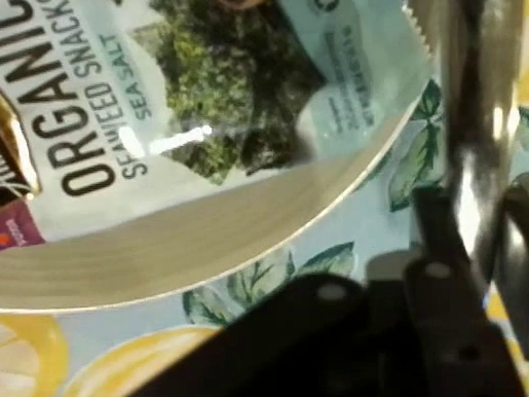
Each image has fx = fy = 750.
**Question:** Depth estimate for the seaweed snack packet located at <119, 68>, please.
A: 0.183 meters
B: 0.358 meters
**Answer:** A

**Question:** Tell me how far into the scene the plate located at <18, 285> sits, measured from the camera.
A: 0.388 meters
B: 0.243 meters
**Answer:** B

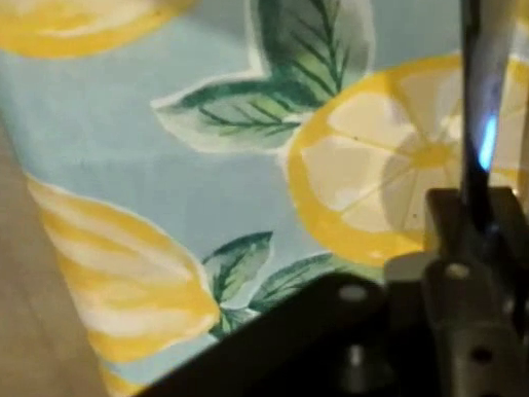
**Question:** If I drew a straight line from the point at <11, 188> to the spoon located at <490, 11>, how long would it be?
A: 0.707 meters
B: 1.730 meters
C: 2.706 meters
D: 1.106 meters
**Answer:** D

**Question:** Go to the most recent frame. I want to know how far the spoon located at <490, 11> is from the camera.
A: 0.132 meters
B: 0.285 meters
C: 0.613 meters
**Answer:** A

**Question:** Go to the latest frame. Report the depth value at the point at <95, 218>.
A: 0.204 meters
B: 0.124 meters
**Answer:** A

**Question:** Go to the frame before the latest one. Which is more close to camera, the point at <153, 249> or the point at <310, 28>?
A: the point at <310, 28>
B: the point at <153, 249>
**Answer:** A

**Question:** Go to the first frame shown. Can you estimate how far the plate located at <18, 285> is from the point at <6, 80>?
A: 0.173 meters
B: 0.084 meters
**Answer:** B

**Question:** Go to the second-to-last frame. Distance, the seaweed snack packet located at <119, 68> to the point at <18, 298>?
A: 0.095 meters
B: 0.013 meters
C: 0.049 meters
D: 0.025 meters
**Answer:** A

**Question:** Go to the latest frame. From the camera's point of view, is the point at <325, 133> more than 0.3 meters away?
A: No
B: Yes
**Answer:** A

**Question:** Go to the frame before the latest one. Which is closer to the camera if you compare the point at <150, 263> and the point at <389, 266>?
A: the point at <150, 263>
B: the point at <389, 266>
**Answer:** B

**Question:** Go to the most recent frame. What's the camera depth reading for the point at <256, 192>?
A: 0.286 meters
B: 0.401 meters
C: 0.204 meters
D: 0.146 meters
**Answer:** C

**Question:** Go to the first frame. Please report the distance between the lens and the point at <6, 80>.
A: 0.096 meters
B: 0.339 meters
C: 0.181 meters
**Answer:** C

